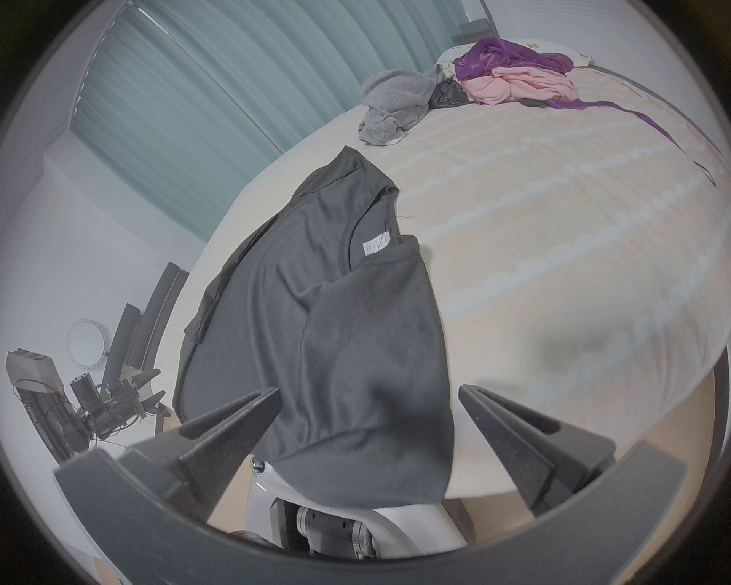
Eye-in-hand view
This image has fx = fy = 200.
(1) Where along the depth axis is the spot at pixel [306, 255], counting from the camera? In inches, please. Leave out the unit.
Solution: 10.3
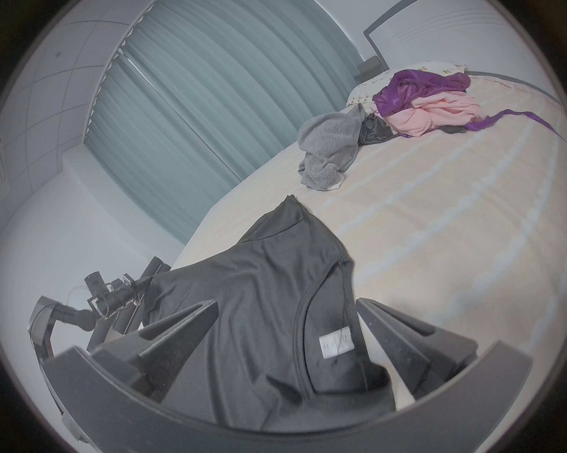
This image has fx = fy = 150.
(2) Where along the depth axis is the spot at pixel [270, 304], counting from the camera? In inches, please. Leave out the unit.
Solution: 7.8
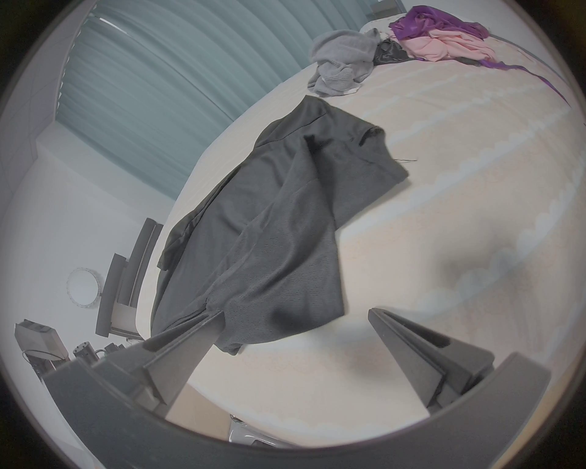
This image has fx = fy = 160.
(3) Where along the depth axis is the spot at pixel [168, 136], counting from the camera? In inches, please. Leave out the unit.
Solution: 50.0
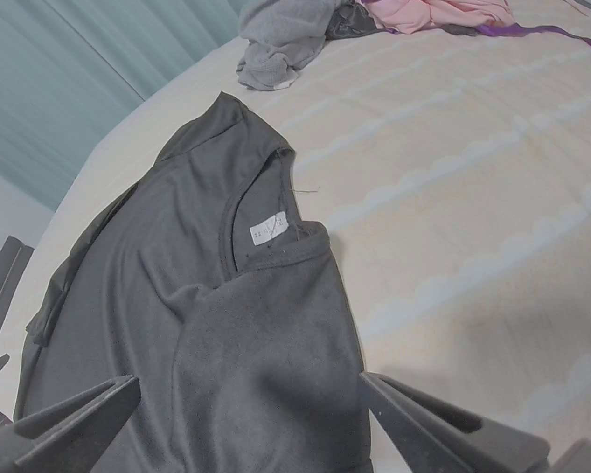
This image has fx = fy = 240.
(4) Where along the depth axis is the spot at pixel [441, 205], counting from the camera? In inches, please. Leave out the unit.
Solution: 6.0
